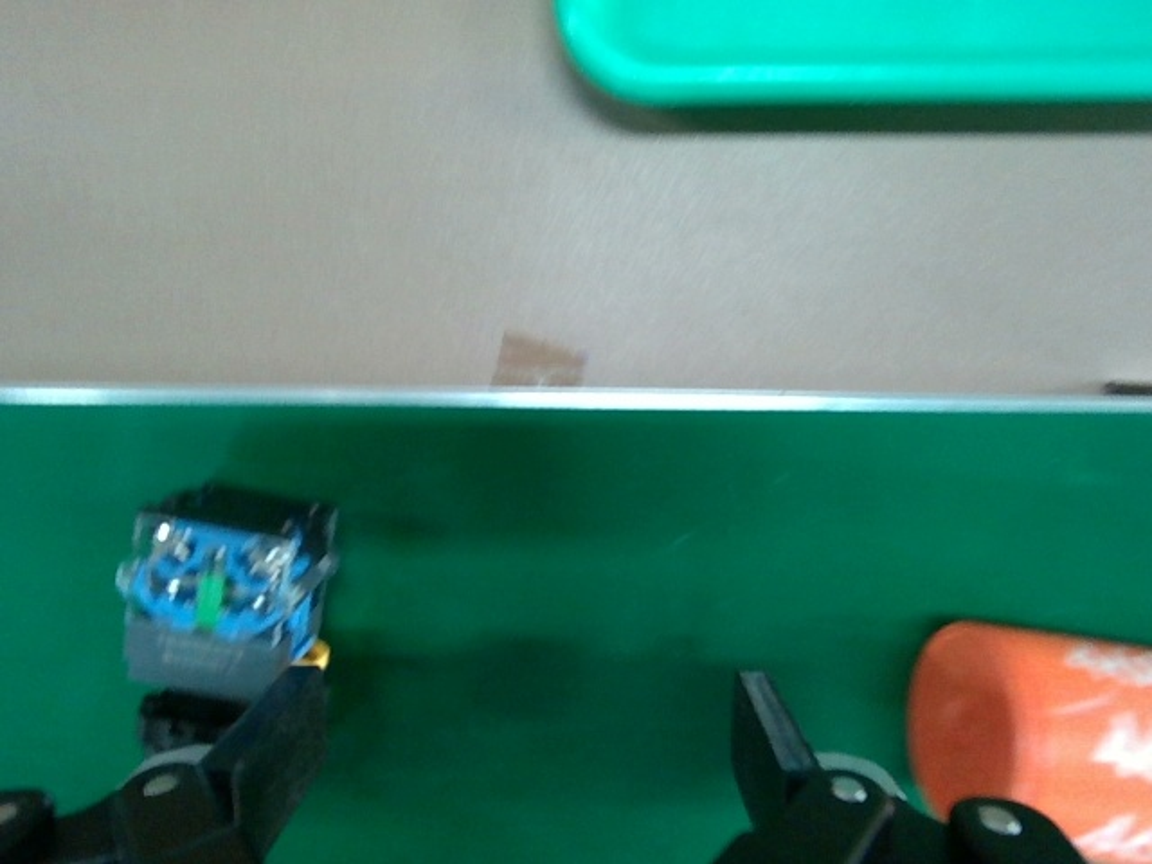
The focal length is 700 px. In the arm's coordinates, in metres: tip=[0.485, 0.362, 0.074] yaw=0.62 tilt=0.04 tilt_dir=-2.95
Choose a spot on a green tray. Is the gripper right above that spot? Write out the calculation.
Green tray: at (654, 53)
Spot straight below the gripper: (538, 670)
Gap right in the image ≈ 0.034 m
Gap up in the image ≈ 0.170 m
Image right, in the arm's axes = (cos(yaw), sin(yaw)) = (cos(0.62), sin(0.62)) = (0.814, 0.581)
Image up, in the arm's axes = (-sin(yaw), cos(yaw)) = (-0.581, 0.814)
Move = gap right × image right + gap up × image up = 0.034 × (0.814, 0.581) + 0.170 × (-0.581, 0.814) = (-0.071, 0.158) m
New position = tip + move = (0.485, 0.362) + (-0.071, 0.158) = (0.414, 0.520) m
Distance to move = √((-0.071)² + 0.158²) = 0.173 m
Lined up (within 0.02 m)? 0.173 ≥ 0.02, so no
